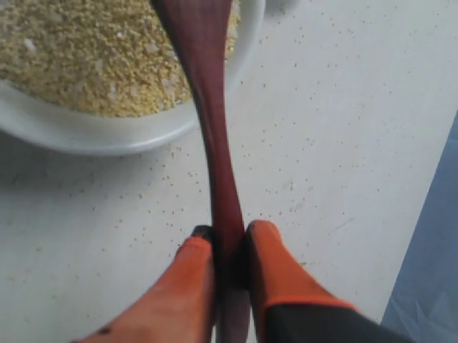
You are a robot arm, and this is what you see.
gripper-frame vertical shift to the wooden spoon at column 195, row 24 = up: 74 millimeters
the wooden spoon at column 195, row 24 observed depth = 91 millimeters
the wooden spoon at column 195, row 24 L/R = left
